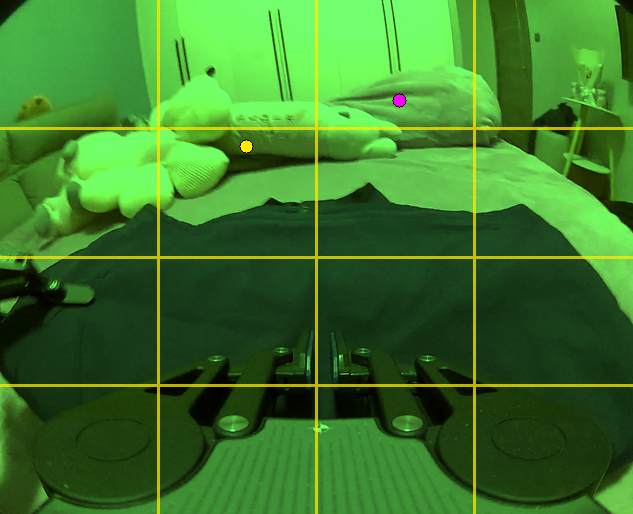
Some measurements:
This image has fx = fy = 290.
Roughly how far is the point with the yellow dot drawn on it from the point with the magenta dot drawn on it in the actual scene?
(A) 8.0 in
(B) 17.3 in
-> (B) 17.3 in
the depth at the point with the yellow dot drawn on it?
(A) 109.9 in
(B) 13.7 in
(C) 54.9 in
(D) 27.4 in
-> (D) 27.4 in
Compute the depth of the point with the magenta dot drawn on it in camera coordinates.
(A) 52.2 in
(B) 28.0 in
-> (B) 28.0 in
